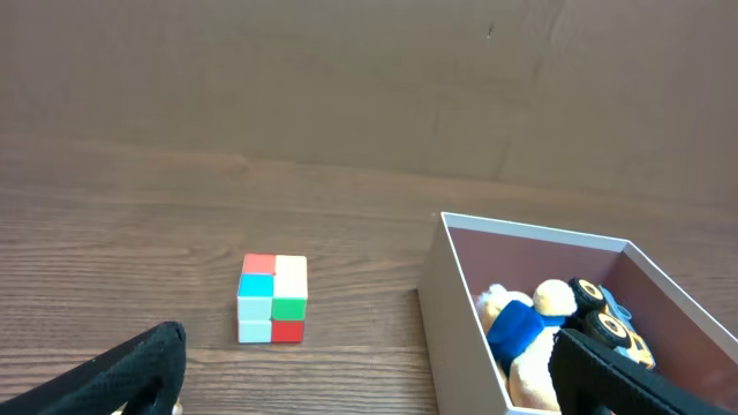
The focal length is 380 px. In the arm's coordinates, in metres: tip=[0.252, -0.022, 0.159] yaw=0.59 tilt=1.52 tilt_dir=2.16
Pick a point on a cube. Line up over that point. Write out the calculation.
Cube: at (272, 284)
Going straight down, the gripper lands: below the picture
Offset right in the picture ≈ -0.051 m
Offset up in the picture ≈ 0.150 m
Picture right, in the arm's axes = (cos(yaw), sin(yaw)) = (cos(0.59), sin(0.59)) = (0.831, 0.556)
Picture up, in the arm's axes = (-sin(yaw), cos(yaw)) = (-0.556, 0.831)
Move = offset right × picture right + offset up × picture up = -0.051 × (0.831, 0.556) + 0.150 × (-0.556, 0.831) = (-0.126, 0.096) m
New position = tip + move = (0.252, -0.022) + (-0.126, 0.096) = (0.126, 0.074) m
Length of the move = √((-0.126)² + 0.096²) = 0.158 m
Lined up to begin with (within 0.02 m)? 0.158 ≥ 0.02, so no
